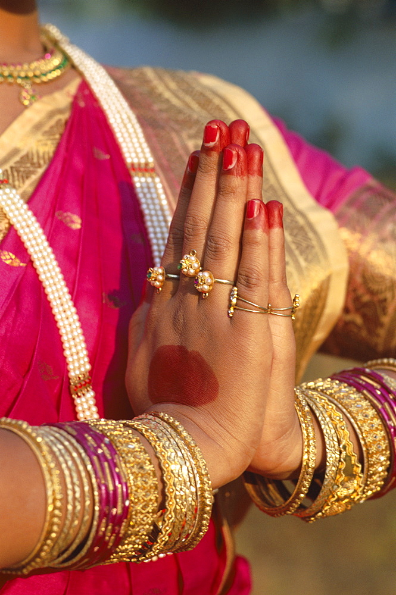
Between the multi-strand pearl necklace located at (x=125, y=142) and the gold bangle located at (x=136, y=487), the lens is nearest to the gold bangle.
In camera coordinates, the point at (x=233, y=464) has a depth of 420mm.
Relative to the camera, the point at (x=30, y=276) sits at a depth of 462mm.
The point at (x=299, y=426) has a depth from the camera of 457mm.
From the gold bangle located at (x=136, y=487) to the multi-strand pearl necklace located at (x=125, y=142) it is 239mm.
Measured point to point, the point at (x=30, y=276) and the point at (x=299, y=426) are 162mm apart.
